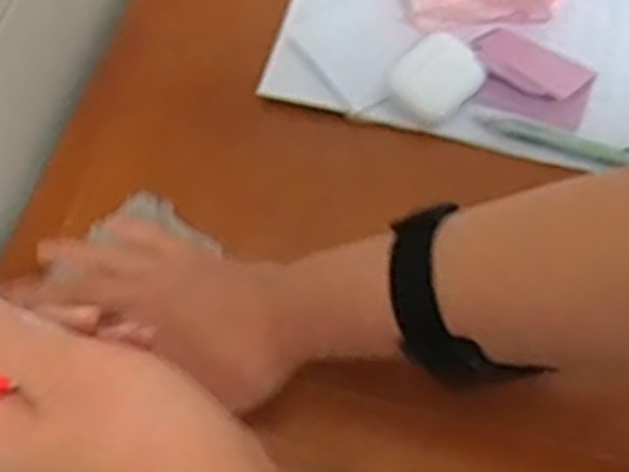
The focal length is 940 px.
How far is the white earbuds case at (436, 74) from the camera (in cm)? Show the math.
Edges: (403, 113), (470, 46)
True size ≈ 5.7 cm
Size in pixels = √((470 − 403)² + (113 − 46)²) = 95 px
Distance = focal length × true size ÷ size in pixels = 940 × 5.7 ÷ 95 = 56.4 cm
